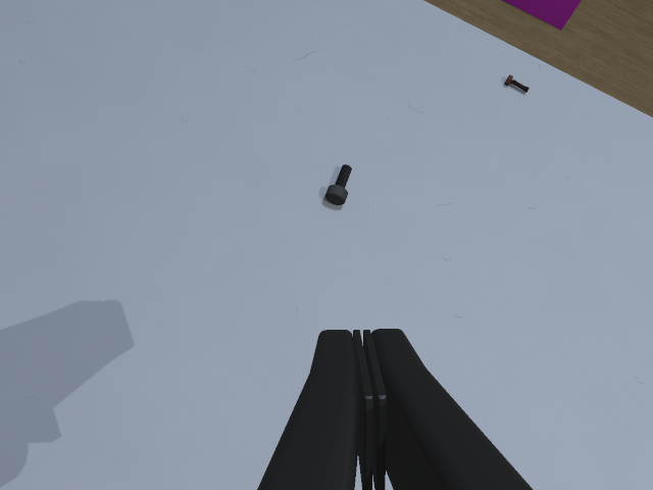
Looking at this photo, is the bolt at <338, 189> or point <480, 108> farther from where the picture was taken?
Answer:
Point <480, 108> lies farther out.
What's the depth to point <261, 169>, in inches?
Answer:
Roughly 15.6 inches.
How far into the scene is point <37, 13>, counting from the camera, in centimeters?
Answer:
Around 43.1 centimeters.
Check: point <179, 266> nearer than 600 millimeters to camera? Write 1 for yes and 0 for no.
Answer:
1
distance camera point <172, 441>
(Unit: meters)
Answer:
0.308 meters or so.
